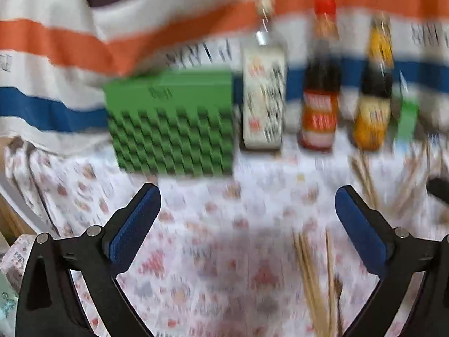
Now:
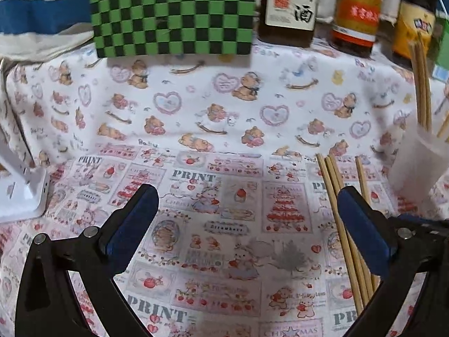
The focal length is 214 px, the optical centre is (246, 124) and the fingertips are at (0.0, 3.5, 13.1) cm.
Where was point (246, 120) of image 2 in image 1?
[234, 213]
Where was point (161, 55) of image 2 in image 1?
[168, 171]
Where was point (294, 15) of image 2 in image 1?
[264, 134]
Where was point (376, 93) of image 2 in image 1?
[336, 182]
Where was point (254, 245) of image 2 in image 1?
[242, 299]
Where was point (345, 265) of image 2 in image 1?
[308, 308]
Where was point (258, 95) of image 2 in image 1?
[241, 195]
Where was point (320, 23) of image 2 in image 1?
[289, 131]
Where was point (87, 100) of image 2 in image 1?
[109, 194]
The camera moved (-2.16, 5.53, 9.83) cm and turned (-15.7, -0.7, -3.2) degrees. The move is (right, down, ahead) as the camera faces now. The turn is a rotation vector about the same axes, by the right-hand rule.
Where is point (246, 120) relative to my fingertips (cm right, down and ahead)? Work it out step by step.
Match in image 1: (234, 213)
Lens distortion: too large to triangulate
Depth: about 27.0 cm
Right of the camera = (x - centre x) * depth / focal length = (246 - 246) * 27.0 / 214 = 0.0 cm
Down from the camera = (y - centre y) * depth / focal length = (120 - 124) * 27.0 / 214 = -0.5 cm
Offset = (right, down, depth) - fingertips = (0.0, -0.5, 27.0) - (0.0, 3.5, 13.1) = (0.0, -4.0, 13.9) cm
Between the fingers? no
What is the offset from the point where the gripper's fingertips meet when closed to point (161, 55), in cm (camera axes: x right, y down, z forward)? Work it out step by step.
Match in image 1: (168, 171)
Lens distortion: too large to triangulate
Depth: about 21.5 cm
Right of the camera: about -9.3 cm
Down from the camera: about -7.6 cm
Offset = (right, down, depth) - fingertips = (-9.3, -7.6, 21.5) - (0.0, 3.5, 13.1) = (-9.3, -11.1, 8.4) cm
Between the fingers? no
